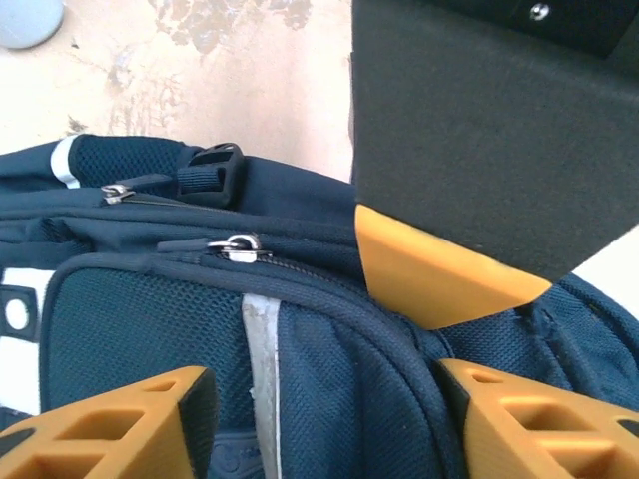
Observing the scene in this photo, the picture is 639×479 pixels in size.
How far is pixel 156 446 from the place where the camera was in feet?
0.214

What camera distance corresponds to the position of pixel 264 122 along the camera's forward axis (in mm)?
312

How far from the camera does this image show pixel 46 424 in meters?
0.066

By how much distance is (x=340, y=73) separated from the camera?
12.51 inches

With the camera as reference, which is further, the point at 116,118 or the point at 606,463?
the point at 116,118

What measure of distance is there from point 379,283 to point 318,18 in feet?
1.056

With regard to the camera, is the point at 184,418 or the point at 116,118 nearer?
the point at 184,418

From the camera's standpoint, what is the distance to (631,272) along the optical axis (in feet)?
0.798

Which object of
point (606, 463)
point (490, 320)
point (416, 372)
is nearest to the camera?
point (606, 463)

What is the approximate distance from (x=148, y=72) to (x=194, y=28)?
59 millimetres

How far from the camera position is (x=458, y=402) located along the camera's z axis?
0.076 meters

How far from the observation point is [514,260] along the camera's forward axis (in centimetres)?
6.9

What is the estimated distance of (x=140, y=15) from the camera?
36.6 cm

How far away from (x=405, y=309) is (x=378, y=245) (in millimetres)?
29

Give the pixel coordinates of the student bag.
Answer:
(329, 370)

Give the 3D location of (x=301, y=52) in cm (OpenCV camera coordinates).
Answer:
(-1.2, -15.7, 33.0)

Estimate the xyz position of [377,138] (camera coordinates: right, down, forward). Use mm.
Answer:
(10, -16, 62)
